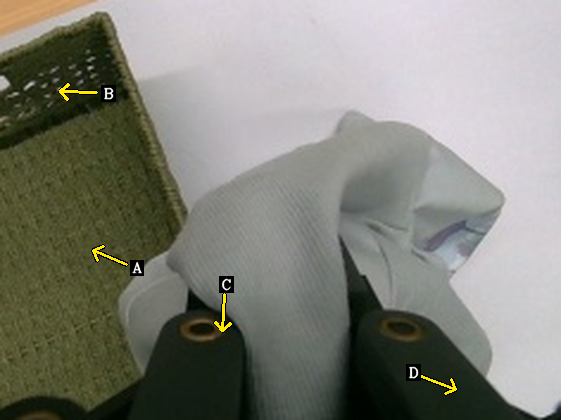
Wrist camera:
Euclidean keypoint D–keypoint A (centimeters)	40.3
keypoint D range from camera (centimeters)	6.4
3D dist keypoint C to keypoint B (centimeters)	38.7
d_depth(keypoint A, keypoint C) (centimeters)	34.9
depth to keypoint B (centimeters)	40.3
